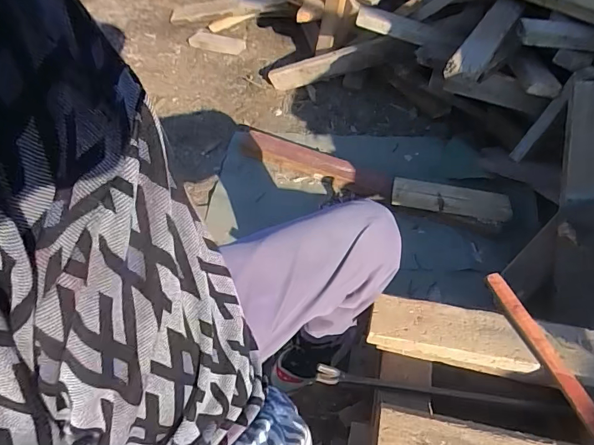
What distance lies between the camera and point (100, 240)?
0.166m

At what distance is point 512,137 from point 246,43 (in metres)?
1.171

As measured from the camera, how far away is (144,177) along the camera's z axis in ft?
0.581

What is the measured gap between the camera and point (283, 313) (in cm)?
55.4

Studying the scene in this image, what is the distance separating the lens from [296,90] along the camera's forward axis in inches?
63.75

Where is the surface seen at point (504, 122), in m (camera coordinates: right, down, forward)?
(0.706, -0.342, 1.350)

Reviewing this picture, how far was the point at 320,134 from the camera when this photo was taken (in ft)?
4.929

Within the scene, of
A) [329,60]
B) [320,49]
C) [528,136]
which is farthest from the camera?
[320,49]

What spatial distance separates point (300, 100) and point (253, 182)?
1.568ft

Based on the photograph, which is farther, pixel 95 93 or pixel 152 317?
pixel 152 317

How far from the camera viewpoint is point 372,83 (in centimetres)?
152.1

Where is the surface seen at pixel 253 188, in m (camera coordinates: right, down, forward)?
(-0.133, -0.111, 1.340)

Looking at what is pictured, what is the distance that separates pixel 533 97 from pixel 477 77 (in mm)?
165

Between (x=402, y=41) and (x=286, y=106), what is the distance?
509 mm

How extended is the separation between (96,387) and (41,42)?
0.422 feet

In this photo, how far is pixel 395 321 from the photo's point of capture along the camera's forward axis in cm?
71.4

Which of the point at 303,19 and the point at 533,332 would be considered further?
the point at 303,19

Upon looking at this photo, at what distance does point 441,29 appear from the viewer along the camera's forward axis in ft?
4.168

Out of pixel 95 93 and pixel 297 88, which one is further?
pixel 297 88

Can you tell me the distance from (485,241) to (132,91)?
1.164m

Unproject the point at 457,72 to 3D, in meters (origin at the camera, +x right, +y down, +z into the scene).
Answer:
(0.386, -0.359, 0.959)

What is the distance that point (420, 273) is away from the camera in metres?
1.145

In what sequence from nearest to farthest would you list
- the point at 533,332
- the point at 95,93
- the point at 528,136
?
the point at 95,93 → the point at 533,332 → the point at 528,136
